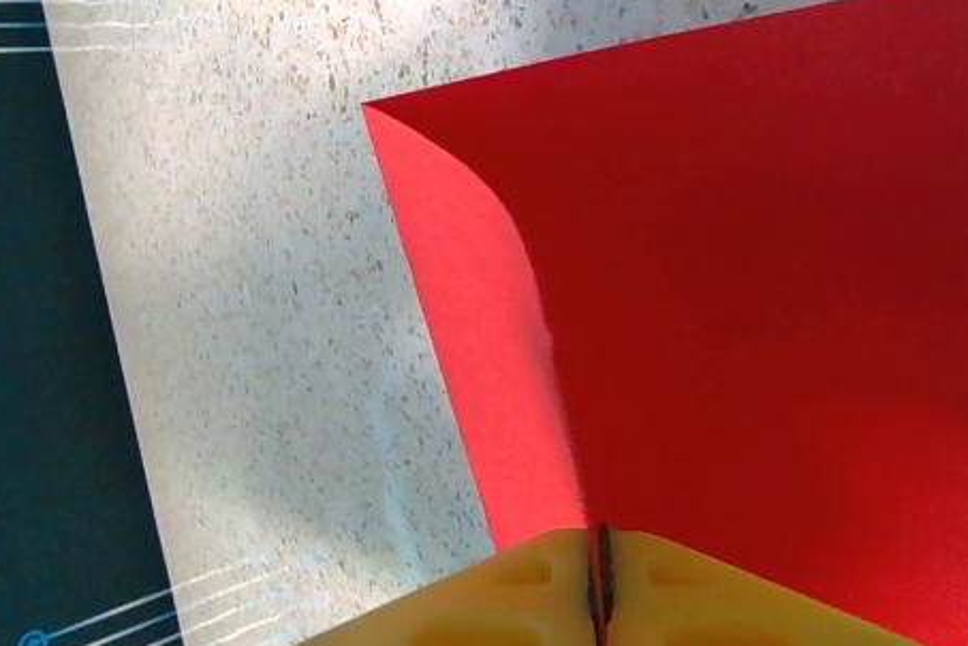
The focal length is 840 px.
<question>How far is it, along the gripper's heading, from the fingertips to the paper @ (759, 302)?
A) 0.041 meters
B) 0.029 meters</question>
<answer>B) 0.029 meters</answer>
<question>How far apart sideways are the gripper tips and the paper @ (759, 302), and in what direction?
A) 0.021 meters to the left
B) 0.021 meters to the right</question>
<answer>B) 0.021 meters to the right</answer>
